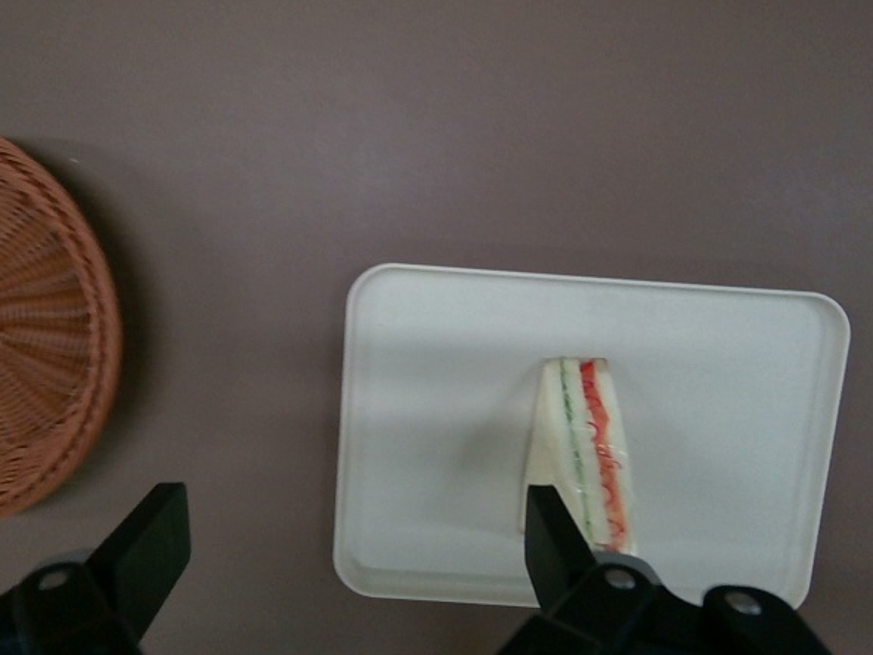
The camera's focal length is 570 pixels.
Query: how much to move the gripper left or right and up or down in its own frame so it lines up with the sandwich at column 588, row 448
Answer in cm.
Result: 13.8 centimetres to the right, 7.9 centimetres down
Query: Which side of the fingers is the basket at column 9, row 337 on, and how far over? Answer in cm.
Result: 28.2 centimetres to the left
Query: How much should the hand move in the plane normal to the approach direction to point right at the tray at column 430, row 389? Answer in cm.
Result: 3.4 centimetres to the right, 5.6 centimetres down
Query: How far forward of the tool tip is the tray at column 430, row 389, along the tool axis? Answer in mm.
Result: 272 millimetres
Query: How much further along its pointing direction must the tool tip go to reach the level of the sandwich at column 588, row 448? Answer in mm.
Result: 213 millimetres
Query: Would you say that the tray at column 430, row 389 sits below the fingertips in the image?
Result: no
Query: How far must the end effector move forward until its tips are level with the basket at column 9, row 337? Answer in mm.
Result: 265 millimetres
